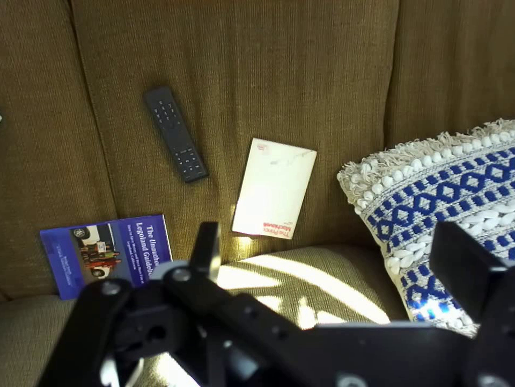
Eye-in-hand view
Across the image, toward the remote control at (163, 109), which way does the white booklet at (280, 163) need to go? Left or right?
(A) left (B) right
A
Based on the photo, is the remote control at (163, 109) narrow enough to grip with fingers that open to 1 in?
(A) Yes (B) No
B
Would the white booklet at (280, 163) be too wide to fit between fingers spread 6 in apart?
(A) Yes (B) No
B
